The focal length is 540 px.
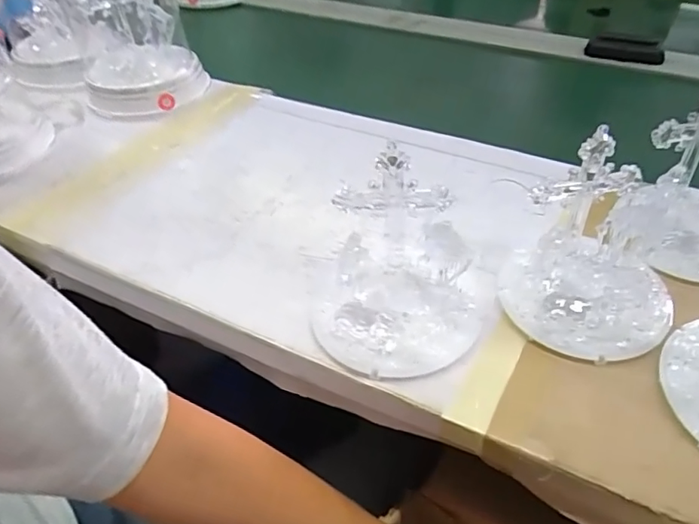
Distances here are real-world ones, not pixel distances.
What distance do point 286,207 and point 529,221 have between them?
0.239m

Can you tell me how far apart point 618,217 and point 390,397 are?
0.720ft

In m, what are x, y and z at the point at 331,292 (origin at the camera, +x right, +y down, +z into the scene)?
(-0.014, 0.024, 0.429)

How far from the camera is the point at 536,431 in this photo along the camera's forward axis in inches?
13.05

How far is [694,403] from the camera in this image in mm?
327

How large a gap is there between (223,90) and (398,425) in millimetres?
529

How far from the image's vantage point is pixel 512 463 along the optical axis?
0.337 metres

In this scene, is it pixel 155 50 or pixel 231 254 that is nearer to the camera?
pixel 231 254

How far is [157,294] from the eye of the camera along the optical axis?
1.516 feet

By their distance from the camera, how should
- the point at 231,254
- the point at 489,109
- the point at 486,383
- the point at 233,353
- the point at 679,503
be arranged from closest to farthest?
the point at 679,503 < the point at 486,383 < the point at 233,353 < the point at 231,254 < the point at 489,109

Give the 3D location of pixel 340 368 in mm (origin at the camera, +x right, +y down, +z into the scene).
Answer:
(-6, 76, 386)

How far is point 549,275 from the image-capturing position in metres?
0.413

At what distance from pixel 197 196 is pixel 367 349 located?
0.898 feet

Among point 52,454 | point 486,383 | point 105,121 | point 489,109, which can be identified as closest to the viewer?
point 52,454

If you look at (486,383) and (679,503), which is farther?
(486,383)

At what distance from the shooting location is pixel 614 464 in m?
0.313

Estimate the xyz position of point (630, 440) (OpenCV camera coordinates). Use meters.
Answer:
(0.176, 0.112, 0.324)

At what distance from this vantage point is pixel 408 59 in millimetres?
926

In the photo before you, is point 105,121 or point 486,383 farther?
point 105,121

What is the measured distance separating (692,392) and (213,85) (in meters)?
0.664

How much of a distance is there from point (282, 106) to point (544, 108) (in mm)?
437

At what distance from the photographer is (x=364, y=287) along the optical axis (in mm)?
425

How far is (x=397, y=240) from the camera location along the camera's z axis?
415mm
